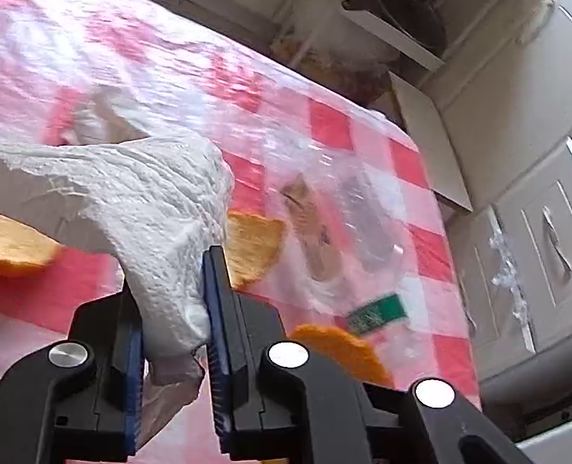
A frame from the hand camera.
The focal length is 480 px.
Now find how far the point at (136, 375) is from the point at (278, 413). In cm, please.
about 2.5cm
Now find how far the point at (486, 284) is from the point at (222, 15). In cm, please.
about 97.2cm
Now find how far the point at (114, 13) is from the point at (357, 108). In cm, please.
about 27.3cm
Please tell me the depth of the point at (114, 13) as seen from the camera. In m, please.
about 0.356m
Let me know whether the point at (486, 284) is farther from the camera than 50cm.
yes
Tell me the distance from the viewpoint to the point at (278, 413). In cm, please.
about 7.5cm
